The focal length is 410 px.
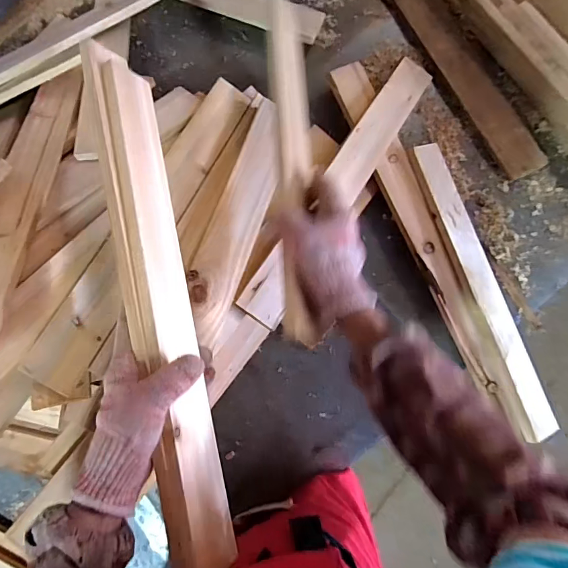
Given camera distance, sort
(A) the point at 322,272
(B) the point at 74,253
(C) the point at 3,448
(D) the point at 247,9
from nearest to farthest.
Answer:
(A) the point at 322,272, (B) the point at 74,253, (C) the point at 3,448, (D) the point at 247,9

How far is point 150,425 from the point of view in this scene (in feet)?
1.07

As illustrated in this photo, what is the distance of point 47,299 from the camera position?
16.57 inches

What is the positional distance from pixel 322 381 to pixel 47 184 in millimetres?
487

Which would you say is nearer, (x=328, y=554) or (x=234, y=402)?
(x=328, y=554)

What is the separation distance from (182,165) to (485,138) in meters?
0.48

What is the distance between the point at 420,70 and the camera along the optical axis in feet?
2.21

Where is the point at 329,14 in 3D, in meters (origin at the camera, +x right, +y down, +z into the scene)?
(0.072, -0.464, 0.686)

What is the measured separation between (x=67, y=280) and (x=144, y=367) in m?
0.17

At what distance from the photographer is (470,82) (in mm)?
674

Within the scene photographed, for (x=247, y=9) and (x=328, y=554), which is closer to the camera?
(x=328, y=554)

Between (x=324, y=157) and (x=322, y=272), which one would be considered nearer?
(x=322, y=272)

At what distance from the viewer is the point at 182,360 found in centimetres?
33.7

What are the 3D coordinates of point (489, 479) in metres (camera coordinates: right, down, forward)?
(0.151, 0.146, 0.345)

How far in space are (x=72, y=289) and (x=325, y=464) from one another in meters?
0.46

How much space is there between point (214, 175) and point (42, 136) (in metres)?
0.23

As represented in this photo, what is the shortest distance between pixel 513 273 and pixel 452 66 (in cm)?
34.0

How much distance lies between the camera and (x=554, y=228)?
686 millimetres

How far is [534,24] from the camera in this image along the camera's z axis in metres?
0.65

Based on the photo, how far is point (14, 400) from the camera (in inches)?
16.63

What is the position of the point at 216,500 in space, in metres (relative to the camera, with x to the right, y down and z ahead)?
(-0.065, 0.195, 0.378)

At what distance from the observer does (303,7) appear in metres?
0.68

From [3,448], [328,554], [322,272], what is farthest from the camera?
[3,448]
